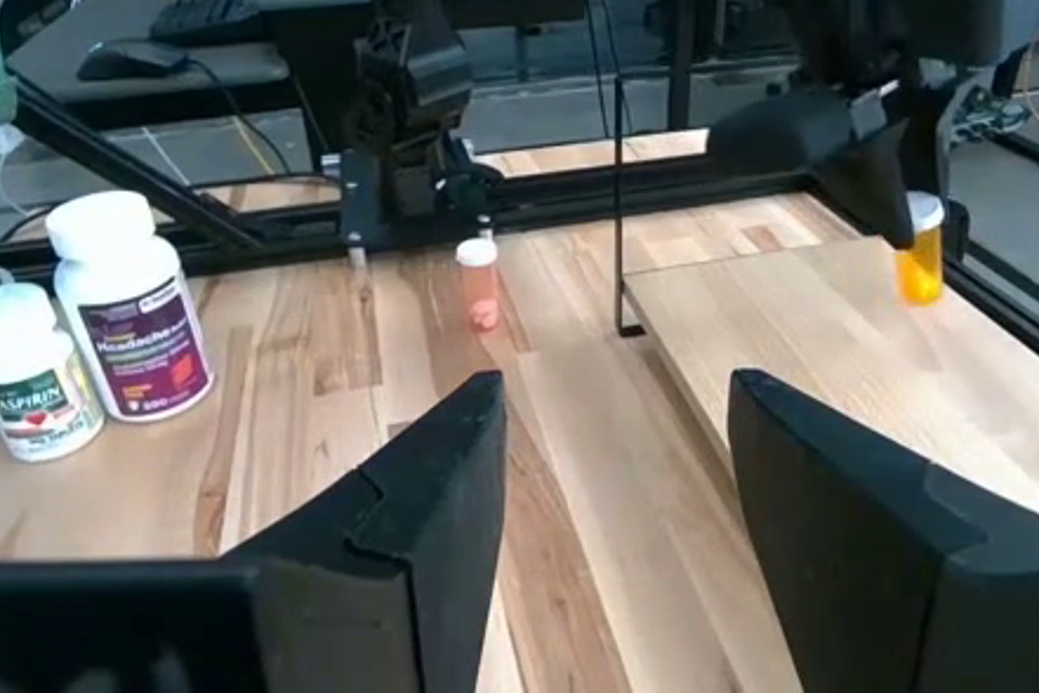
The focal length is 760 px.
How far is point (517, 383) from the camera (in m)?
0.486
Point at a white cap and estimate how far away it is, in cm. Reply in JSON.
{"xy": [104, 220], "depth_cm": 41.4}
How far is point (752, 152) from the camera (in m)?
0.355
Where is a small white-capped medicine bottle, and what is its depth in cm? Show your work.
Location: (121, 281)
Edge pixels: (91, 196), (164, 415)
Size in pixels = √((164 − 91)² + (415 − 196)²) = 231 px
Actual size ≈ 13.4 cm
Depth = focal length × actual size / size in pixels = 760 × 13.4 / 231 = 44.1 cm
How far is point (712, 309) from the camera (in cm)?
47.2
